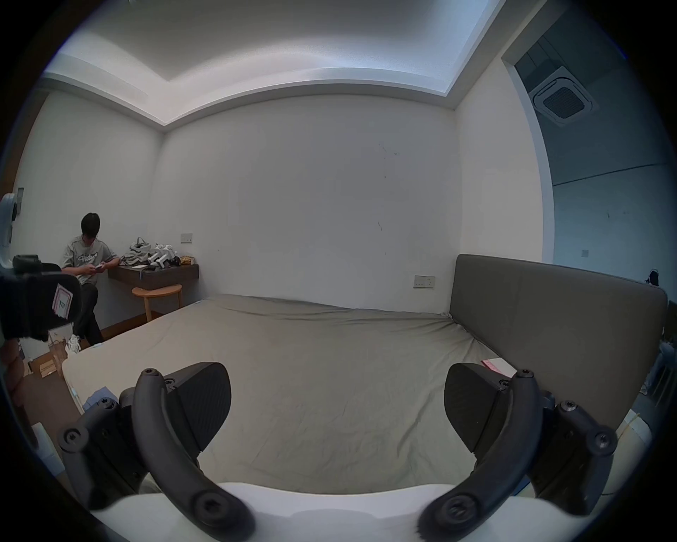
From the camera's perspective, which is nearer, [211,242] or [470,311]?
[470,311]

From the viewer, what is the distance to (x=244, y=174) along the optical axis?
57.50 inches

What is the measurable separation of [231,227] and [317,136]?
1046mm

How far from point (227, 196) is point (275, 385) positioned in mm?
1568

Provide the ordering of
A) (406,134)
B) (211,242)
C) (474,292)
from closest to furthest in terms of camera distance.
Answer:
(474,292)
(406,134)
(211,242)

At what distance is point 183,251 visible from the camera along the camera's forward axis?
1.59 meters

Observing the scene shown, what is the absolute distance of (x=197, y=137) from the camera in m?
1.44

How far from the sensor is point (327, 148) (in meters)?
1.39

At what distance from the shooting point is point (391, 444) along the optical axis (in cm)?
37.7

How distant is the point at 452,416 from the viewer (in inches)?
2.77

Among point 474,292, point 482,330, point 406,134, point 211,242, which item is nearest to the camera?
point 482,330

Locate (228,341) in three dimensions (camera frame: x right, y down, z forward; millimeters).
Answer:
(-531, 341, 839)

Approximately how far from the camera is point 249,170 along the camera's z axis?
1454mm

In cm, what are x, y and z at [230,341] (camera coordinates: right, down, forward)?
(-52.3, 34.1, 84.6)

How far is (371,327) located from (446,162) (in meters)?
1.42

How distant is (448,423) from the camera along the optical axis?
0.42 m

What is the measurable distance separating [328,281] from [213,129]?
6.261 feet

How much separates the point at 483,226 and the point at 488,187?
26.6 cm

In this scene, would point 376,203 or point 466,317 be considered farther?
point 376,203

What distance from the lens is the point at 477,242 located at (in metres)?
1.16

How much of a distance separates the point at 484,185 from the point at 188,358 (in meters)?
1.92

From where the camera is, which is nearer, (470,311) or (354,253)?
(470,311)

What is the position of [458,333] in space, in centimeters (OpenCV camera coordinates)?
(76.0, 39.1, 107.9)
